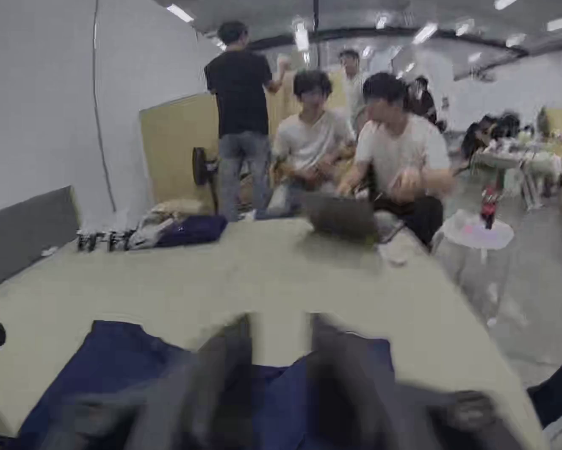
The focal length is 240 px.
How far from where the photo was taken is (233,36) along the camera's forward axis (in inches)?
52.44

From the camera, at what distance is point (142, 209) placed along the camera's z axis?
7.113 feet

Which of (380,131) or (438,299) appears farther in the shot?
(380,131)

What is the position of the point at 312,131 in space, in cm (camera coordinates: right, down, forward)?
(19.6, -57.6, 141.5)

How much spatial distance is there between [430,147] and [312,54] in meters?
6.571

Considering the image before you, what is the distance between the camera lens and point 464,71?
5.121 m

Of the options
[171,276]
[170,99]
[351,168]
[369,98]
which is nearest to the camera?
[171,276]

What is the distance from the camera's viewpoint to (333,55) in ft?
18.741

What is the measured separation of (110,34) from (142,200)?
1784 millimetres

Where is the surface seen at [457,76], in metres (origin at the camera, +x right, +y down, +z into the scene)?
(5.582, -4.571, 5.254)

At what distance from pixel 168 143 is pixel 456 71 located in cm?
832.2

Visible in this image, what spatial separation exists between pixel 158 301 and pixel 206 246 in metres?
0.373

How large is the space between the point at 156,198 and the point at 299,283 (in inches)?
87.03

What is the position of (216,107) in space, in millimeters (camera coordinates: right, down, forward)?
(-587, -1057, 1964)

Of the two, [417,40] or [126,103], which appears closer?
[126,103]

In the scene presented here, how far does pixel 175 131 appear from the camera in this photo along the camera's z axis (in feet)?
6.745

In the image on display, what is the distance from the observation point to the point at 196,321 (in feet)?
1.670

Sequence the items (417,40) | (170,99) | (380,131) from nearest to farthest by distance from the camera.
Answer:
(380,131) < (170,99) < (417,40)

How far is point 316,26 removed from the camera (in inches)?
182.22

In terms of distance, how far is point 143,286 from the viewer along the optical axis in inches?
26.54

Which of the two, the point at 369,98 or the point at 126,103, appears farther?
the point at 126,103

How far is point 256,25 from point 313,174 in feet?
21.588

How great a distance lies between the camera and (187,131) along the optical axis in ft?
6.726
